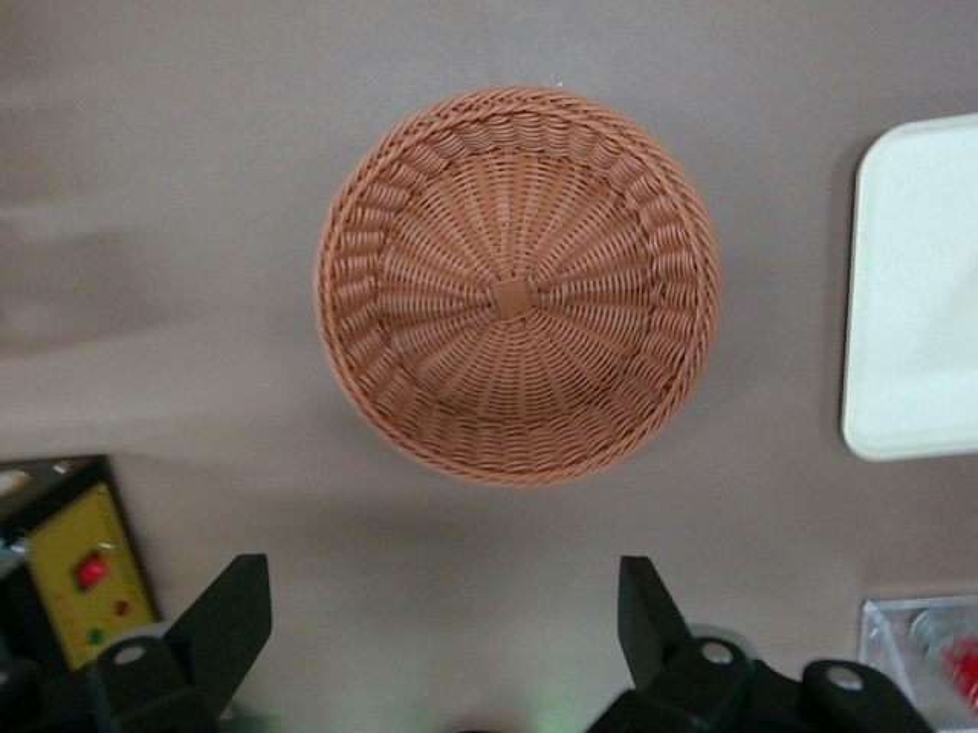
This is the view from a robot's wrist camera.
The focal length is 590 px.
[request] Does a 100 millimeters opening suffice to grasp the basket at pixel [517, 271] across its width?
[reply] No
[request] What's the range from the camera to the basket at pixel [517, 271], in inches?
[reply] 18.2
